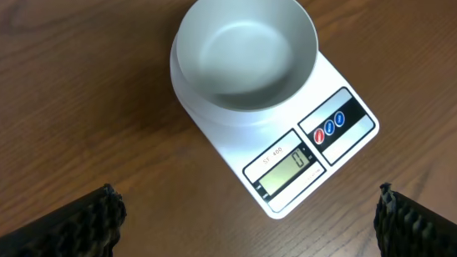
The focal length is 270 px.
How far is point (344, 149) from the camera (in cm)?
28.0
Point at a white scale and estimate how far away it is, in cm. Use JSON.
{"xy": [284, 144], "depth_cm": 27.2}
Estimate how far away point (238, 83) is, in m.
0.27
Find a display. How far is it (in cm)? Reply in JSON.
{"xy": [295, 161], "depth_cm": 27.1}
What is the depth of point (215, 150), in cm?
28.8
